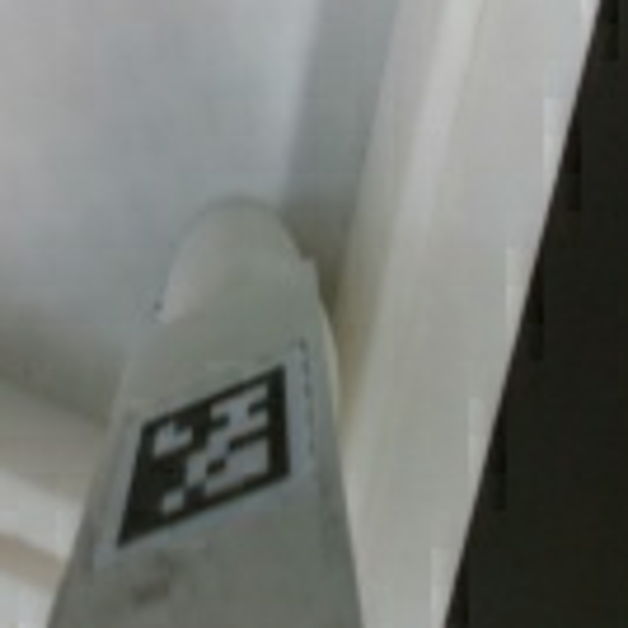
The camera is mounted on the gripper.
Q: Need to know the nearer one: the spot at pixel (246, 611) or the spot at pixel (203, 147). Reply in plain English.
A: Comparing the spot at pixel (246, 611) with the spot at pixel (203, 147), the nearer to the camera is the spot at pixel (246, 611).
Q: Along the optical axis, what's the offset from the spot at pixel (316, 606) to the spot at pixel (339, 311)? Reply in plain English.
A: Along the optical axis, the spot at pixel (339, 311) is offset behind the spot at pixel (316, 606) by 3.5 in.
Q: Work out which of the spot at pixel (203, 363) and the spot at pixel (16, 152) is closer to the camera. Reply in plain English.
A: The nearer to the camera, of the spot at pixel (203, 363) and the spot at pixel (16, 152), is the spot at pixel (203, 363).
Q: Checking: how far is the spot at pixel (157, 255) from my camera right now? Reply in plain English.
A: The z-distance from the camera to the spot at pixel (157, 255) is 6.0 in.
